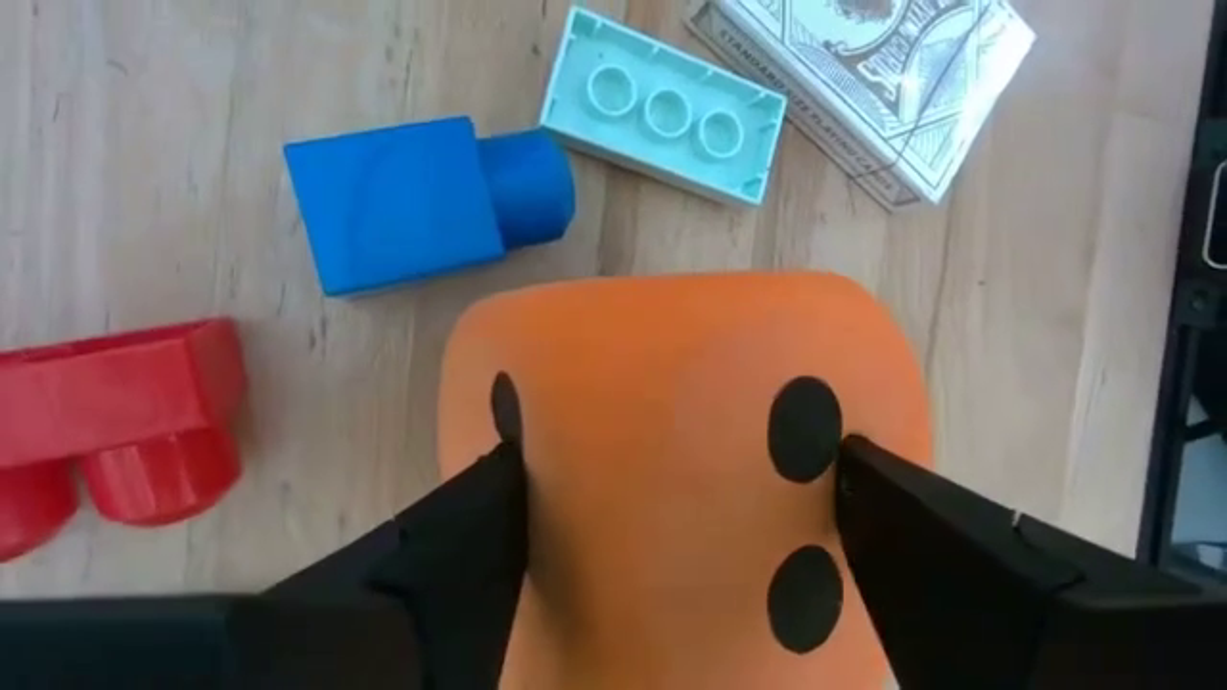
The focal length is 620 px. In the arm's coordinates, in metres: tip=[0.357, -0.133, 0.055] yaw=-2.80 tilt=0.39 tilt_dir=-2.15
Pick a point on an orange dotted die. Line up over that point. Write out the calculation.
Orange dotted die: at (670, 384)
Spot straight below the gripper: (675, 459)
Offset right in the image ≈ -0.010 m
Offset up in the image ≈ 0.017 m
Image right, in the arm's axes = (cos(yaw), sin(yaw)) = (cos(-2.80), sin(-2.80)) = (-0.942, -0.335)
Image up, in the arm's axes = (-sin(yaw), cos(yaw)) = (0.335, -0.942)
Move = offset right · image right + offset up · image up = -0.010 · (-0.942, -0.335) + 0.017 · (0.335, -0.942) = (0.015, -0.013) m
Target = tip + move = (0.357, -0.133) + (0.015, -0.013) = (0.372, -0.146) m
Distance to move = √(0.015² + (-0.013)²) = 0.01985 m
Lined up before moving (within 0.02 m)? 0.01985 < 0.02, so yes
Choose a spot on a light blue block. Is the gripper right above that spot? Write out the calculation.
Light blue block: at (660, 106)
Spot straight below the gripper: (675, 459)
Offset right in the image ≈ 0.018 m (as if seen from straight overhead; perspective puts the point's pixel left of the landing spot)
Offset up in the image ≈ 0.075 m
Image right, in the arm's axes = (cos(yaw), sin(yaw)) = (cos(-2.80), sin(-2.80)) = (-0.942, -0.335)
Image up, in the arm's axes = (-sin(yaw), cos(yaw)) = (0.335, -0.942)
Move = offset right · image right + offset up · image up = 0.018 · (-0.942, -0.335) + 0.075 · (0.335, -0.942) = (0.008, -0.077) m
Target = tip + move = (0.357, -0.133) + (0.008, -0.077) = (0.365, -0.210) m
Distance to move = √(0.008² + (-0.077)²) = 0.077 m
Lined up (within 0.02 m)? 0.077 ≥ 0.02, so no
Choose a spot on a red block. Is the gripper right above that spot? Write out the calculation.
Red block: at (115, 422)
Spot straight below the gripper: (675, 459)
Offset right in the image ≈ -0.097 m
Offset up in the image ≈ 0.006 m
Image right, in the arm's axes = (cos(yaw), sin(yaw)) = (cos(-2.80), sin(-2.80)) = (-0.942, -0.335)
Image up, in the arm's axes = (-sin(yaw), cos(yaw)) = (0.335, -0.942)
Move = offset right · image right + offset up · image up = -0.097 · (-0.942, -0.335) + 0.006 · (0.335, -0.942) = (0.093, 0.027) m
Target = tip + move = (0.357, -0.133) + (0.093, 0.027) = (0.450, -0.106) m
Distance to move = √(0.093² + 0.027²) = 0.097 m
Lined up (within 0.02 m)? 0.097 ≥ 0.02, so no
